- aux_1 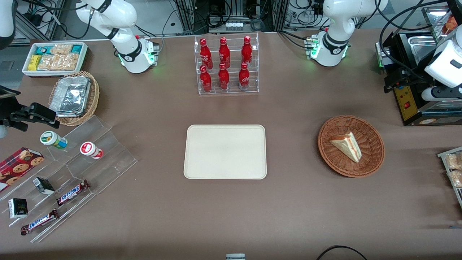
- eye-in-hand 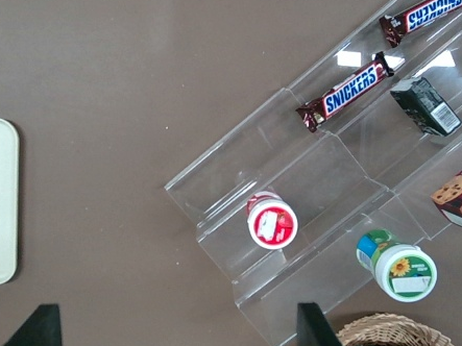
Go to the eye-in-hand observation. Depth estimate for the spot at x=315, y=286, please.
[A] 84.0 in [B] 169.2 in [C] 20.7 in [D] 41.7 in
C

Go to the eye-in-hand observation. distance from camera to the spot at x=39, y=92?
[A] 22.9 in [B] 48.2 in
A

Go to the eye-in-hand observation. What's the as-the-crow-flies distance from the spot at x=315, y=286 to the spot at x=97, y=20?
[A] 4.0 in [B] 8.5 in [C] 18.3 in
C

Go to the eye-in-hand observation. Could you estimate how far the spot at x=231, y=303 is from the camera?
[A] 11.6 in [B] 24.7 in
B

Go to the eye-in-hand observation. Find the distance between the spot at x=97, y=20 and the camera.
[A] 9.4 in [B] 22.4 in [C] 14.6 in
B

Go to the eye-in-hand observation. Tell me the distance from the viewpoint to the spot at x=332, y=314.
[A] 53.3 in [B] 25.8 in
B

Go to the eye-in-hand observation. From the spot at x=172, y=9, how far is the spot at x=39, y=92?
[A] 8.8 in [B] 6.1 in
A

